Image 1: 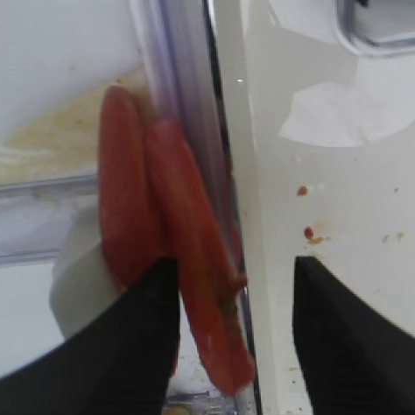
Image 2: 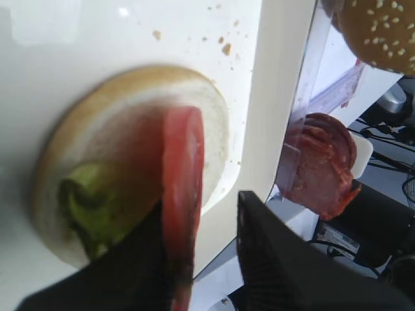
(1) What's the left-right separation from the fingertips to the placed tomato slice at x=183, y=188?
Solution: 0.9 centimetres left
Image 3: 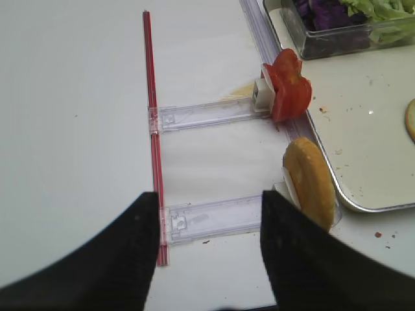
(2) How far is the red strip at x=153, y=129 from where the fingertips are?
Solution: about 29.0 centimetres
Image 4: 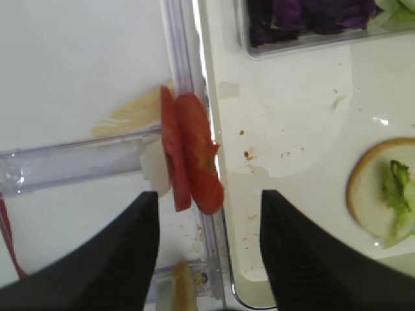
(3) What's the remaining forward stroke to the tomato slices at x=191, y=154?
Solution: about 10.1 centimetres
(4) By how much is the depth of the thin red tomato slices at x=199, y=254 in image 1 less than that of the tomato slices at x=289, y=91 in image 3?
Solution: 24.8 centimetres
